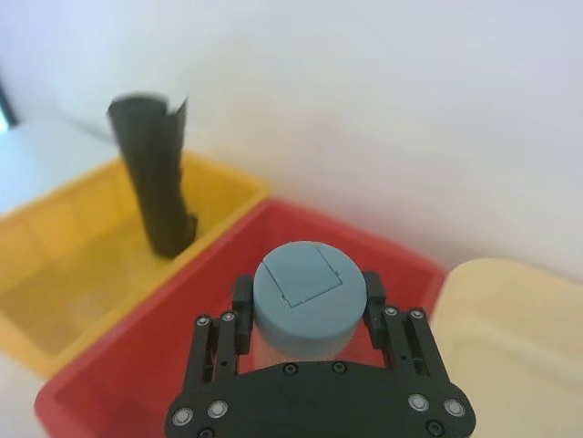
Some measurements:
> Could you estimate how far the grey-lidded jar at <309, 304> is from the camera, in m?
about 0.154 meters
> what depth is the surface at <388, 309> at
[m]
about 0.151 meters
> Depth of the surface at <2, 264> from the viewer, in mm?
about 328 millimeters
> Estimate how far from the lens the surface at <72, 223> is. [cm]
about 37.1 centimeters
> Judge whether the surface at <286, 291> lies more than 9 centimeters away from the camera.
yes
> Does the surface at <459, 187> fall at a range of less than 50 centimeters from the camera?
yes
